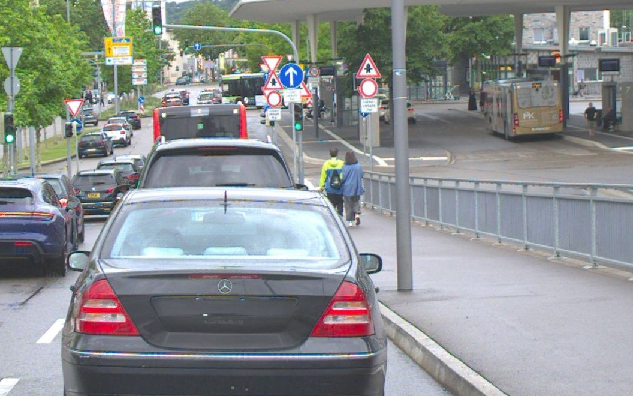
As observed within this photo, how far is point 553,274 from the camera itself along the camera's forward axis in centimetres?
2398

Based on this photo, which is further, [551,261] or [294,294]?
[551,261]

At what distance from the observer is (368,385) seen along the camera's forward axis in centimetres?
998

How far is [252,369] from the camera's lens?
980cm

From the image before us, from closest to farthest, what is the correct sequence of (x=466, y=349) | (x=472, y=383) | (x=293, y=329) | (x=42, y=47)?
(x=293, y=329)
(x=472, y=383)
(x=466, y=349)
(x=42, y=47)

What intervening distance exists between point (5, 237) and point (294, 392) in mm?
18287

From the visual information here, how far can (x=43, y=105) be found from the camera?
65.2 metres

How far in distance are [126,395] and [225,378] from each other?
0.48 meters

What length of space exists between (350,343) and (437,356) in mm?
5696

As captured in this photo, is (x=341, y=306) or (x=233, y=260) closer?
(x=341, y=306)

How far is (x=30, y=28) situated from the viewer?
65680 millimetres

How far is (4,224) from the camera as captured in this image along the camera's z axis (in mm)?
27509

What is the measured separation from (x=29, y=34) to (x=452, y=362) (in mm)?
52216

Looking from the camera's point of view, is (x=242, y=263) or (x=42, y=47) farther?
(x=42, y=47)

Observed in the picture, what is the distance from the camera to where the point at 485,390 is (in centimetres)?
1278

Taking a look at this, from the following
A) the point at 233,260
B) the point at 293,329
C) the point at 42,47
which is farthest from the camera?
the point at 42,47

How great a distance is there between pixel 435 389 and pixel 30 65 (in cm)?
4434

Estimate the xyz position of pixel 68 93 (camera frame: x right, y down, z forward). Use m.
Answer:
(-9.05, -3.79, 74.57)

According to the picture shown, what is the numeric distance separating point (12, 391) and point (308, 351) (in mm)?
4517

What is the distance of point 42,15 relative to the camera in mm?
65503

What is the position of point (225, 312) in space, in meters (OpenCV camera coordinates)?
(-0.44, 0.54, 9.84)

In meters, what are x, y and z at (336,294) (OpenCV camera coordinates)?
(0.10, 0.46, 9.89)

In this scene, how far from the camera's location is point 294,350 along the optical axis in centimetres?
987
